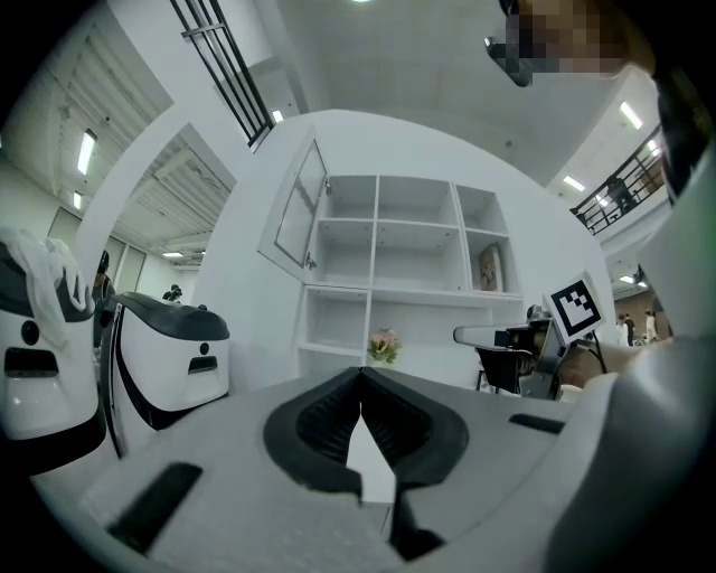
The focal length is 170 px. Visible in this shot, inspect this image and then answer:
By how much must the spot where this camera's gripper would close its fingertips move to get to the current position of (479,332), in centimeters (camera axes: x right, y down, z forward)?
(15.2, 0.9, 7.9)

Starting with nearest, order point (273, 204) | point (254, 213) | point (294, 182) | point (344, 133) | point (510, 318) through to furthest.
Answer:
point (273, 204) → point (294, 182) → point (510, 318) → point (254, 213) → point (344, 133)

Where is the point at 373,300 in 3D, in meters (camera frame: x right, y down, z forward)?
(0.083, 0.077, 0.864)

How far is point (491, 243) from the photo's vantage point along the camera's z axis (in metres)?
0.741

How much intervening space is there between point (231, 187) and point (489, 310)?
249.4cm

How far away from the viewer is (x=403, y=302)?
2.801 ft

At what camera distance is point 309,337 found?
749 mm

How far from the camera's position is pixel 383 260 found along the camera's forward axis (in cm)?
94.5

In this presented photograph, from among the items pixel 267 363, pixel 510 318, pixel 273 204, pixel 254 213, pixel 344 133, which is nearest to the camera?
pixel 273 204

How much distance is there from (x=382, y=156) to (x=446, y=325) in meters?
1.372

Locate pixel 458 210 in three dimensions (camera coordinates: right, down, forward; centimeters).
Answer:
(49.7, -36.9, 72.1)

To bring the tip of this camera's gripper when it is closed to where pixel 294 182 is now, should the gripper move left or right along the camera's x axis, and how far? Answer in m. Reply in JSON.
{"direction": "left", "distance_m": 0.230}

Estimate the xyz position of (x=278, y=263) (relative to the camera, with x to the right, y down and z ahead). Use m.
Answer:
(-0.242, -0.068, 0.488)

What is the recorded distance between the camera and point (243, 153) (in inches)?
51.09

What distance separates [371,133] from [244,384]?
2316 mm

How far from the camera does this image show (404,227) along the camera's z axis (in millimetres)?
762

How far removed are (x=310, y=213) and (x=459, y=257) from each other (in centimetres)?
68.9

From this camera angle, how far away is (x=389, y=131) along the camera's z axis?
1.328 m

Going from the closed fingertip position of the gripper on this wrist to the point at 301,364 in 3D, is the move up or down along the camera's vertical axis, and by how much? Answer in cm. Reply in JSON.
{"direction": "down", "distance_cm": 28.5}

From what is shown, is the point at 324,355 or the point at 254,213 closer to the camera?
the point at 324,355

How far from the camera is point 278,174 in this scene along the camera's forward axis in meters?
1.273

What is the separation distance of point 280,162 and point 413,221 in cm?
137.3

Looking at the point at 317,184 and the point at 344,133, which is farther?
the point at 344,133

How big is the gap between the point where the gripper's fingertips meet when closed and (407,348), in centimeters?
78.9

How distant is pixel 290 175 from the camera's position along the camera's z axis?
1.620 feet

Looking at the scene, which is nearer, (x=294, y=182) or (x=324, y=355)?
(x=294, y=182)

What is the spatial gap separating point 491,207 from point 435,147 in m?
0.924
